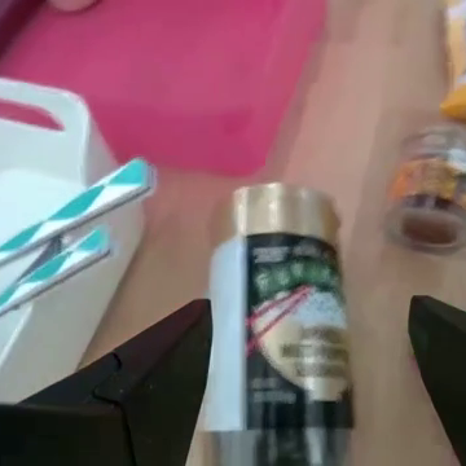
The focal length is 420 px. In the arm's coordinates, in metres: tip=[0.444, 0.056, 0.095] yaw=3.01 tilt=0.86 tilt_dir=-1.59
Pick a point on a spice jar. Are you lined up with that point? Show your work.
Spice jar: at (289, 291)
Going straight down, the gripper lands at: (313, 349)
Error right in the picture ≈ -0.008 m
Error up in the picture ≈ 0.020 m
Picture right, in the arm's axes = (cos(yaw), sin(yaw)) = (cos(3.01), sin(3.01)) = (-0.991, 0.131)
Picture up, in the arm's axes = (-sin(yaw), cos(yaw)) = (-0.131, -0.991)
Move = error right × picture right + error up × picture up = -0.008 × (-0.991, 0.131) + 0.020 × (-0.131, -0.991) = (0.005, -0.021) m
New position = tip + move = (0.444, 0.056) + (0.005, -0.021) = (0.449, 0.035) m
Distance to move = √(0.005² + (-0.021)²) = 0.022 m
Lined up (within 0.02 m)? 0.022 ≥ 0.02, so no
